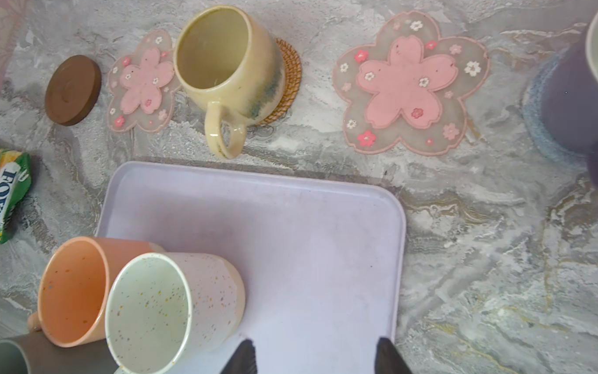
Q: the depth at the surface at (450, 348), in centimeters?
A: 24.5 cm, roughly.
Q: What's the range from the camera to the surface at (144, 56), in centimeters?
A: Roughly 45.2 cm from the viewpoint.
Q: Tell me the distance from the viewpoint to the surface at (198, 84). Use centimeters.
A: Roughly 30.5 cm.
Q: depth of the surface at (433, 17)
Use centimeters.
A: The depth is 30.8 cm.
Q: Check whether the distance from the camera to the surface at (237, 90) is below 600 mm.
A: Yes.
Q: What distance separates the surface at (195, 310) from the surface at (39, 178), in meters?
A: I'd say 0.425 m.
